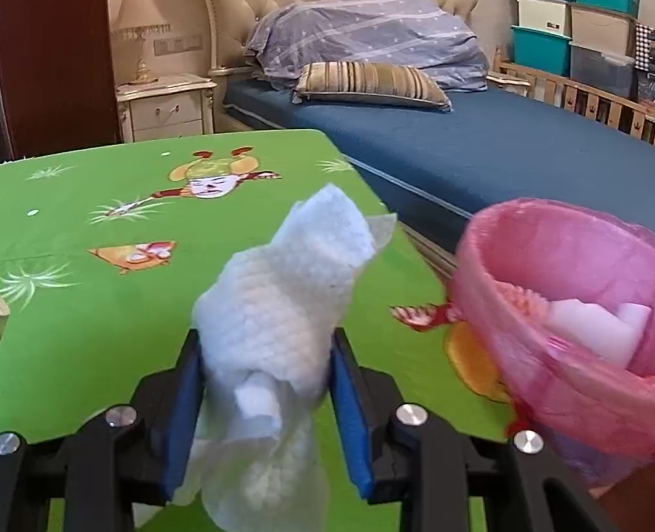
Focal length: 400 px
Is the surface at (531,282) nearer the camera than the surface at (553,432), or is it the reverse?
The surface at (553,432)
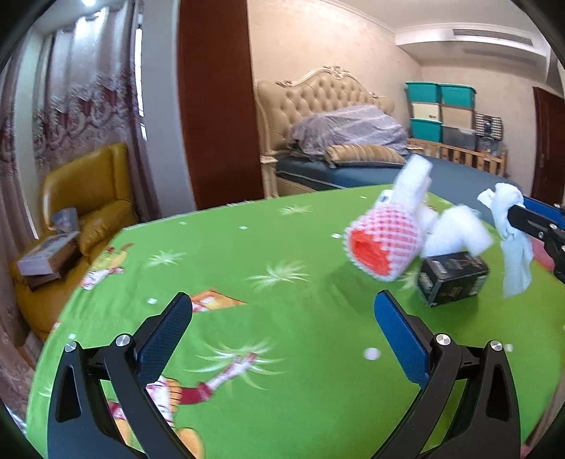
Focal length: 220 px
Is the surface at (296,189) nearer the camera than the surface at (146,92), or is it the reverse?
The surface at (146,92)
